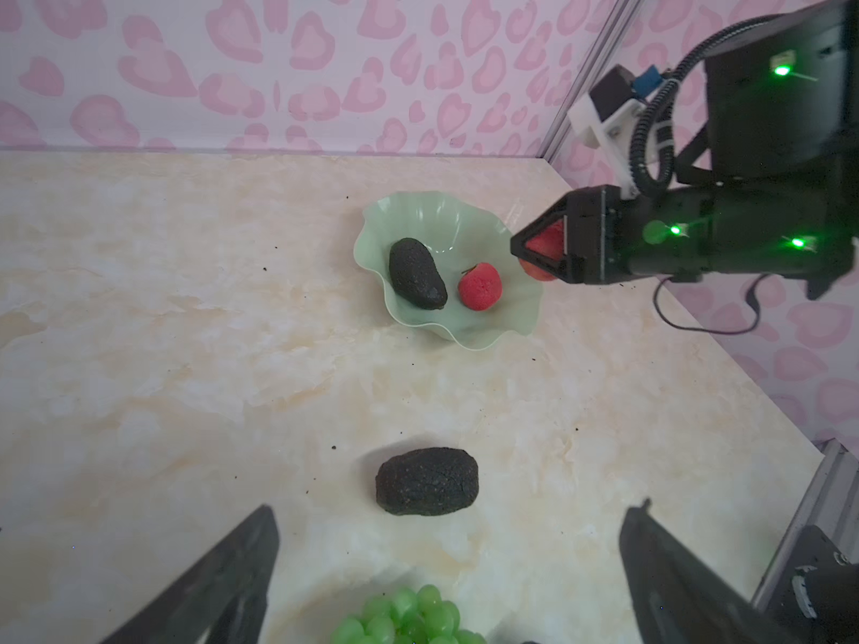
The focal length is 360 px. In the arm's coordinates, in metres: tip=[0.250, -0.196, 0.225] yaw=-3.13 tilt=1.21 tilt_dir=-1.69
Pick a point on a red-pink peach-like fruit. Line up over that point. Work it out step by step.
Red-pink peach-like fruit: pixel (546, 243)
Going straight down, the gripper lands at: (338, 611)
Error right in the image ≈ 0.115 m
Error up in the image ≈ 0.230 m
Image right, in the arm's axes = (cos(yaw), sin(yaw)) = (cos(-3.13), sin(-3.13)) = (-1.000, -0.012)
Image up, in the arm's axes = (-sin(yaw), cos(yaw)) = (0.012, -1.000)
Move = error right × image right + error up × image up = 0.115 × (-1.000, -0.012) + 0.230 × (0.012, -1.000) = (-0.112, -0.231) m
Goal = tip + move = (0.250, -0.196) + (-0.112, -0.231) = (0.138, -0.427) m
Distance to move = √((-0.112)² + (-0.231)²) = 0.257 m
Lined up before moving (within 0.02 m)? 0.257 ≥ 0.02, so no
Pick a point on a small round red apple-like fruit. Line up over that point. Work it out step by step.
Small round red apple-like fruit: pixel (479, 286)
Going straight down, the gripper lands at: (338, 611)
Error right in the image ≈ 0.105 m
Error up in the image ≈ 0.290 m
Image right, in the arm's axes = (cos(yaw), sin(yaw)) = (cos(-3.13), sin(-3.13)) = (-1.000, -0.012)
Image up, in the arm's axes = (-sin(yaw), cos(yaw)) = (0.012, -1.000)
Move = error right × image right + error up × image up = 0.105 × (-1.000, -0.012) + 0.290 × (0.012, -1.000) = (-0.102, -0.291) m
Goal = tip + move = (0.250, -0.196) + (-0.102, -0.291) = (0.148, -0.487) m
Distance to move = √((-0.102)² + (-0.291)²) = 0.308 m
Lined up before moving (within 0.02 m)? 0.308 ≥ 0.02, so no
